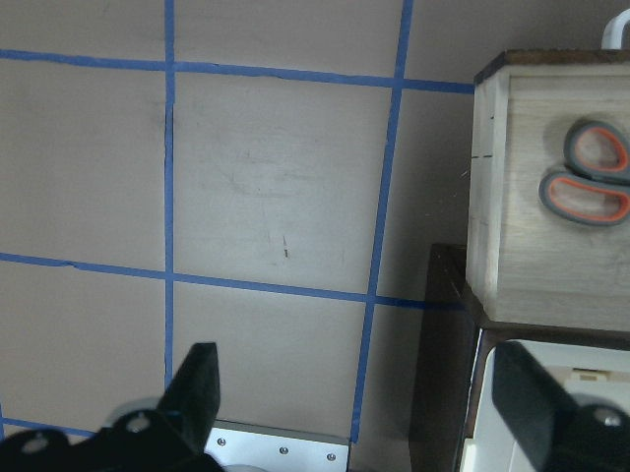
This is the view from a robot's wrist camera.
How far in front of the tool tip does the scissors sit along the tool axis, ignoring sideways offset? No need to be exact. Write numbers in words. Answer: two hundred seventeen millimetres
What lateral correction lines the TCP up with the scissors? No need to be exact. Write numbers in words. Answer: right one hundred ninety-three millimetres
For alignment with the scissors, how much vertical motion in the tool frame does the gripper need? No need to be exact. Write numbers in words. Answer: up twenty-seven millimetres
